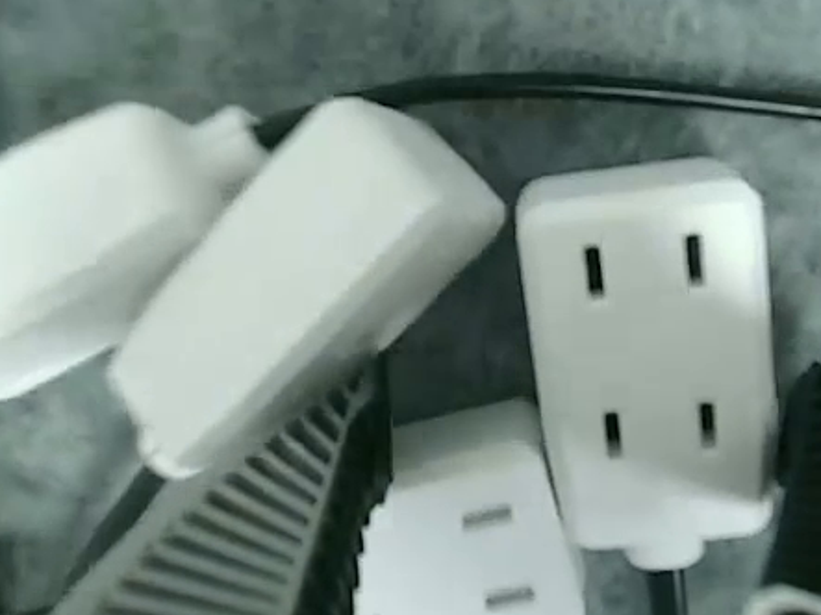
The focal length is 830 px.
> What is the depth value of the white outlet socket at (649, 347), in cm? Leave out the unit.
10.6
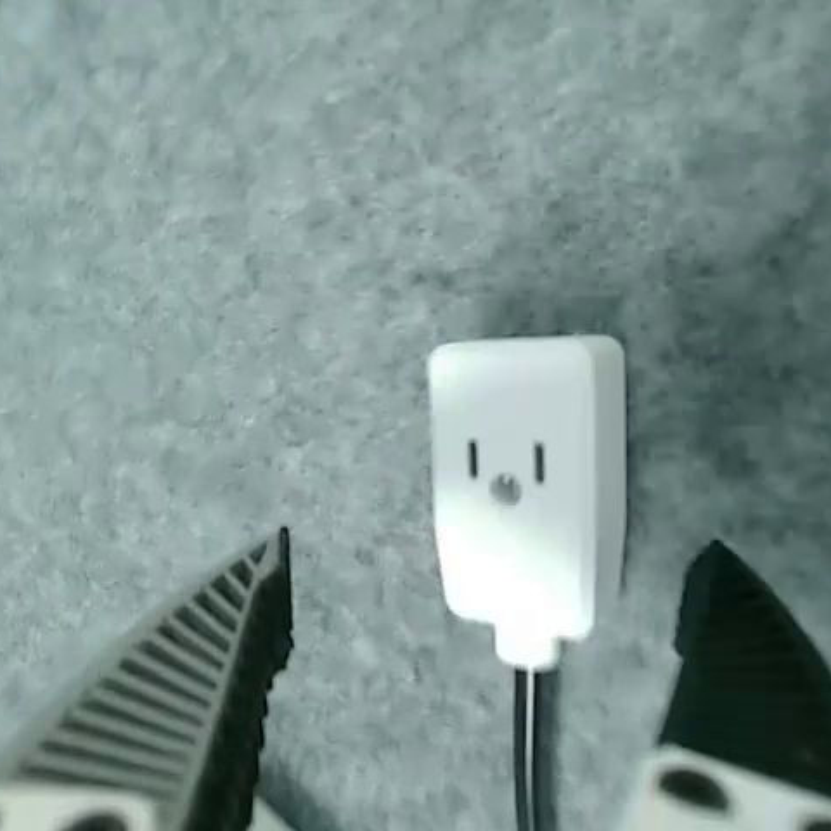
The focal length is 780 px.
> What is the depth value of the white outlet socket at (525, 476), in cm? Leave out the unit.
13.7
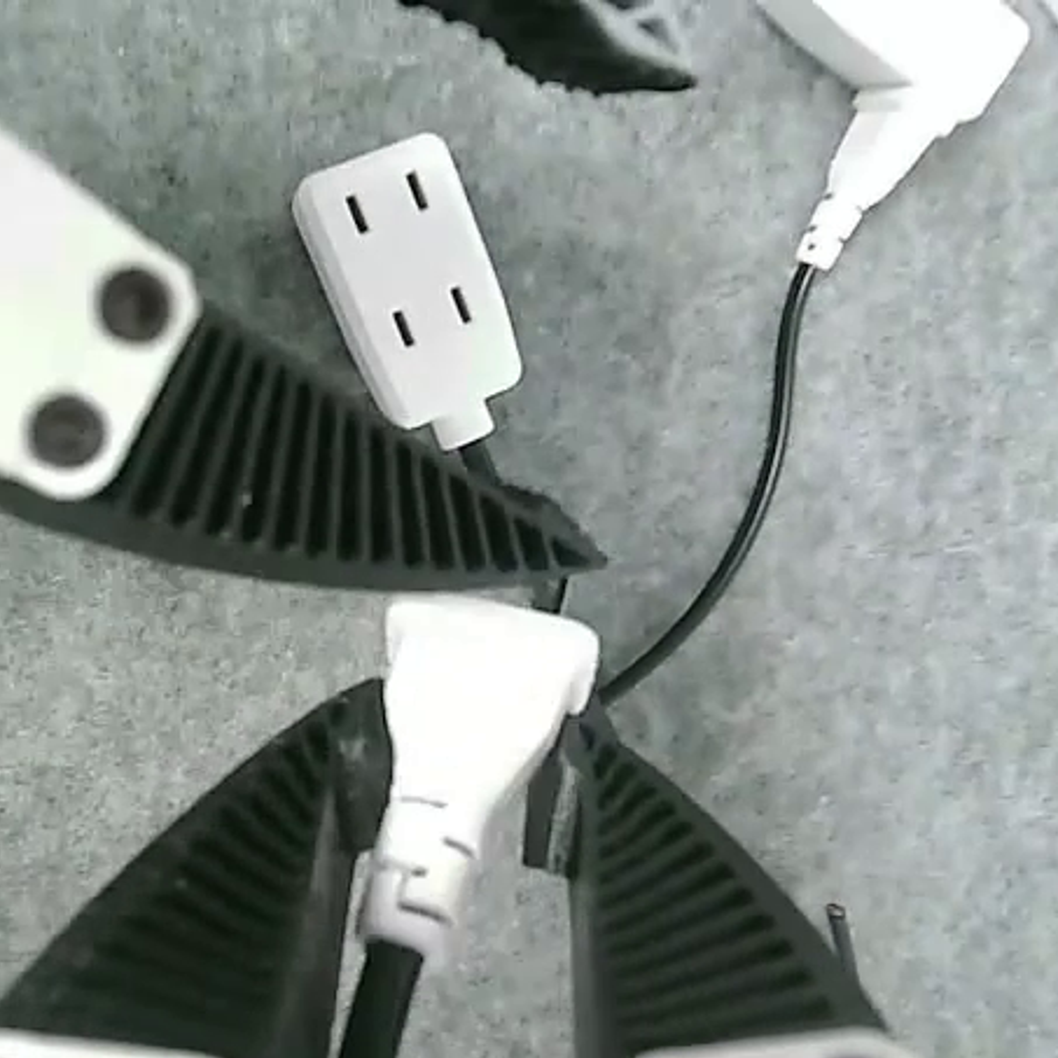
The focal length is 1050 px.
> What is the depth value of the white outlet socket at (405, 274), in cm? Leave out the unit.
19.7
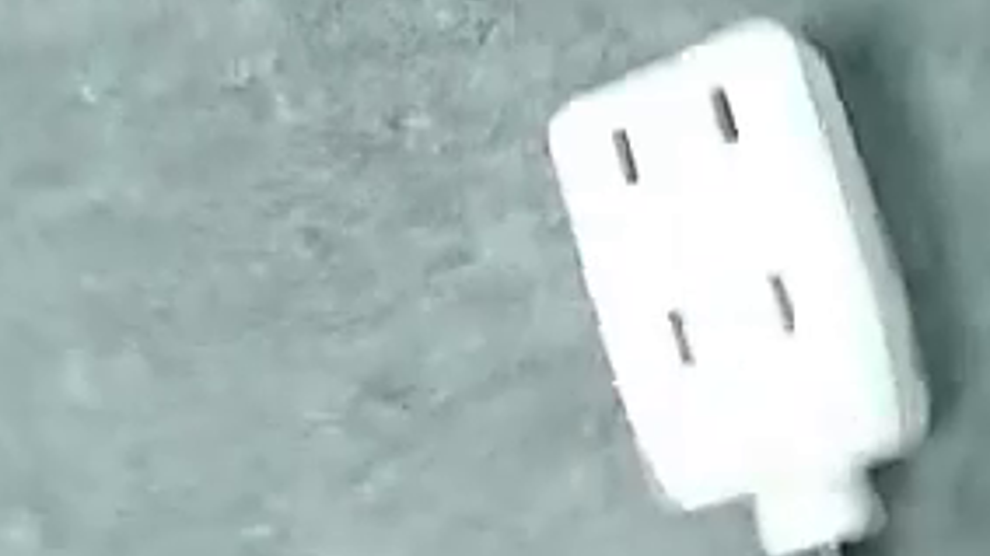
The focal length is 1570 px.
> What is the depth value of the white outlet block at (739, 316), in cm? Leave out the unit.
17.7
